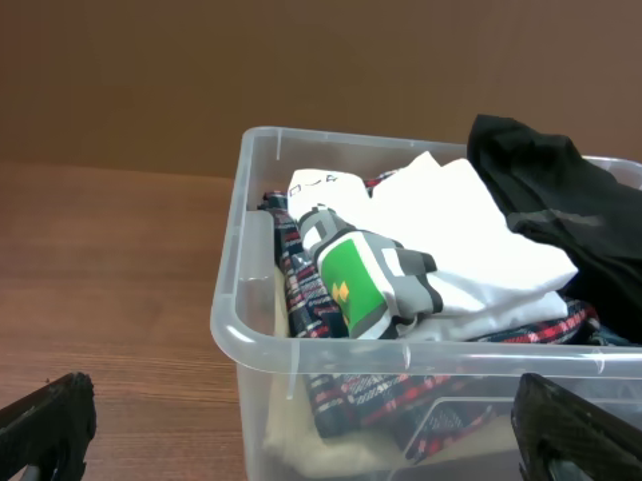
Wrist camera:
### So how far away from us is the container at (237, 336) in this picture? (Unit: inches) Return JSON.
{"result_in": 6}

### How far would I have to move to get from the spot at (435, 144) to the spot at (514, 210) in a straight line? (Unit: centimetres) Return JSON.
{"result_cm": 10}

